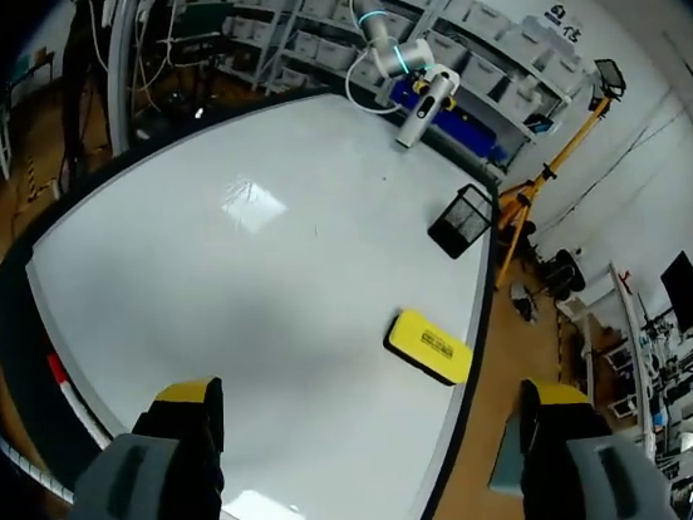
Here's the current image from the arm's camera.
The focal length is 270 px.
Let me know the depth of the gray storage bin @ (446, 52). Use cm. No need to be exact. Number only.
130
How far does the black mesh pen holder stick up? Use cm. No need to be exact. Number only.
10
